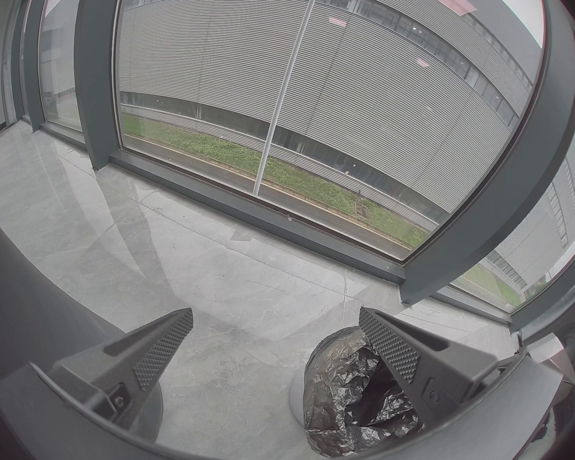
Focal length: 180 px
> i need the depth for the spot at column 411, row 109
33.3 centimeters.
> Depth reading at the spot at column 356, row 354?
20.8 centimeters.
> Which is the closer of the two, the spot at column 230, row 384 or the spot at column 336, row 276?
The spot at column 230, row 384.
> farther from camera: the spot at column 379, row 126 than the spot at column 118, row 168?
Nope.
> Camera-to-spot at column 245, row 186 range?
61.6 centimeters.
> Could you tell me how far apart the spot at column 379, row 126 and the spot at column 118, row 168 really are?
101.6 centimeters.
